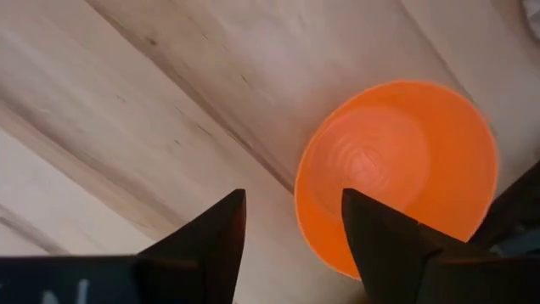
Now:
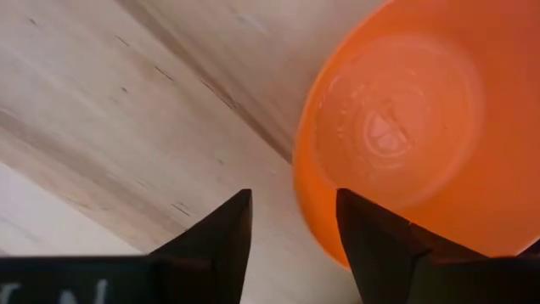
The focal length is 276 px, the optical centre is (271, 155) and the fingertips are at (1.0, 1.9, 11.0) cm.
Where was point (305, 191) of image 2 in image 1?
[301, 213]
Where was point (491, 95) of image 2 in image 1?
[435, 146]
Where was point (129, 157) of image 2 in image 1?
[175, 188]
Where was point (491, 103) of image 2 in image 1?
[435, 151]
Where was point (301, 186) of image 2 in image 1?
[299, 209]
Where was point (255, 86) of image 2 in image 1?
[267, 139]
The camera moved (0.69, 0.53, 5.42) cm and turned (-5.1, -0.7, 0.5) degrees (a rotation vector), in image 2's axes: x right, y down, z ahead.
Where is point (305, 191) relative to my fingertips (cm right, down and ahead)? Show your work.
Same point in image 1: (301, 213)
Lens distortion: small
Corrected for the turn = (301, 213) rotated by (5.1, 0.7, -0.5) degrees = (304, 188)
Parallax in y = 188 − 191 = -3 px, too small to triangulate
Depth ≈ 12.6 cm
Right of the camera = (x − centre x) × depth / focal length = (305 − 271) × 12.6 / 276 = 1.6 cm
Down from the camera = (y − centre y) × depth / focal length = (191 − 155) × 12.6 / 276 = 1.6 cm
Offset = (right, down, depth) − fingertips = (1.6, 1.6, 12.6) − (1.0, 1.9, 11.0) = (0.6, -0.3, 1.6) cm
If I closed now, would that point be between the fingertips? no
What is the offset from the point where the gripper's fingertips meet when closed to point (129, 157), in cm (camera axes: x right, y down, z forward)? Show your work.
Same point in image 1: (175, 188)
Lens distortion: small
Corrected for the turn = (175, 188) rotated by (5.1, 0.7, -0.5) degrees = (180, 164)
Parallax in x = 180 − 129 = 51 px
Pixels from centre = 180 − 271 = -91 px
Depth = (focal length × move right − pixels from centre × move ahead) / parallax = (276 × 0.69 − (-91) × 5.42) / 51 = (190.44 − (-493.22)) / 51 = 683.66 / 51 = 13.4 cm
Right of the camera = (x − centre x) × depth / focal length = (129 − 271) × 13.4 / 276 = -6.9 cm
Down from the camera = (y − centre y) × depth / focal length = (157 − 155) × 13.4 / 276 = 0.1 cm
Offset = (right, down, depth) − fingertips = (-6.9, 0.1, 13.4) − (1.0, 1.9, 11.0) = (-7.9, -1.8, 2.4) cm
If I closed now, would that point be between the fingertips? no
